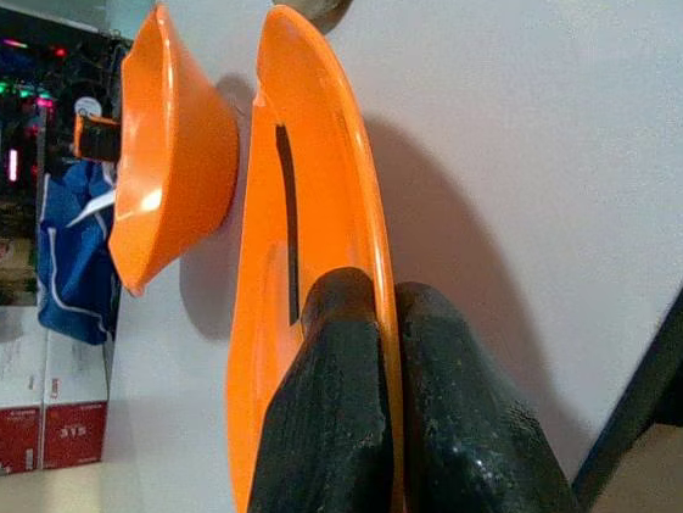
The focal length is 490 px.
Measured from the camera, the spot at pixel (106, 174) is 79.1 centimeters away.
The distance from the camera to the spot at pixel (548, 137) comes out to 10.9 centimeters.
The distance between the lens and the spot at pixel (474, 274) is 12.4 centimeters.
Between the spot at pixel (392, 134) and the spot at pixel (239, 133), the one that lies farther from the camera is the spot at pixel (239, 133).
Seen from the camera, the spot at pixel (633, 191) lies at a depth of 9.3 centimeters.
